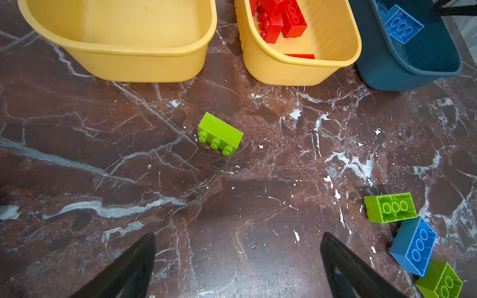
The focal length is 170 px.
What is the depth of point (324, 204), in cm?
22.9
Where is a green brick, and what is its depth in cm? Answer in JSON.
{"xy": [389, 207], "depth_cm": 22.8}
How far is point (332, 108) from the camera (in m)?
0.28
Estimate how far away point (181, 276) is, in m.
0.17
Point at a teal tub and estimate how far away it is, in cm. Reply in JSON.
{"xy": [399, 77], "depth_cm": 26.5}
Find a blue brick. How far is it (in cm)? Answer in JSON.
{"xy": [413, 247], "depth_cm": 22.2}
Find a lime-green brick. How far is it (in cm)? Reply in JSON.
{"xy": [219, 133], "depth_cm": 18.5}
